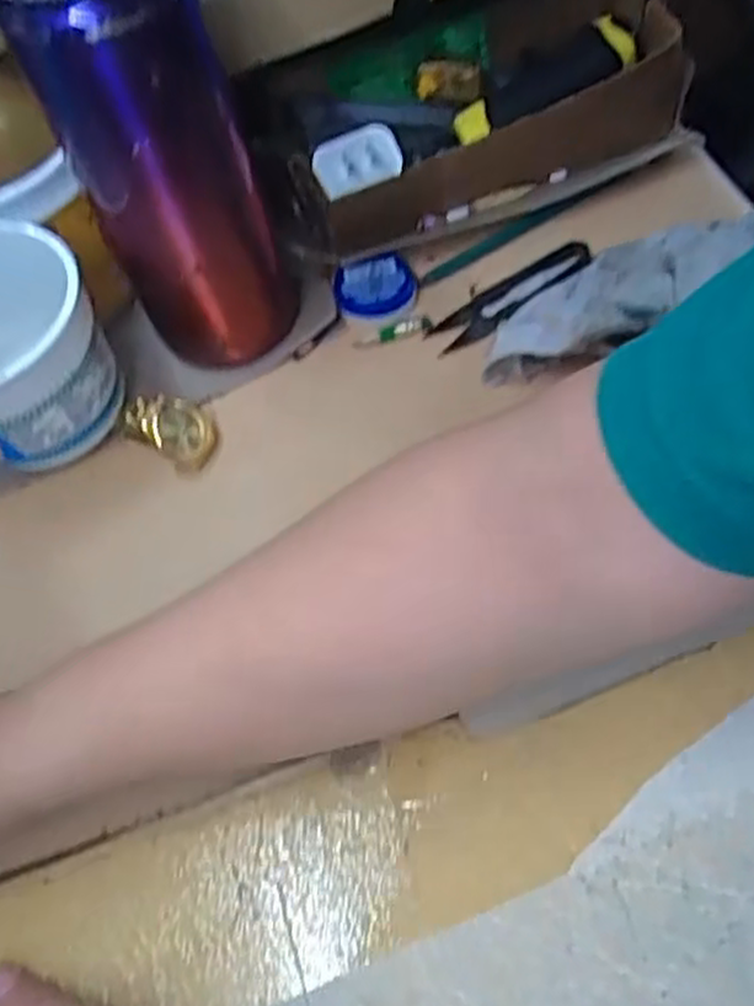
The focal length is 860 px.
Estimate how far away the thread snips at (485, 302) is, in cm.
44.5
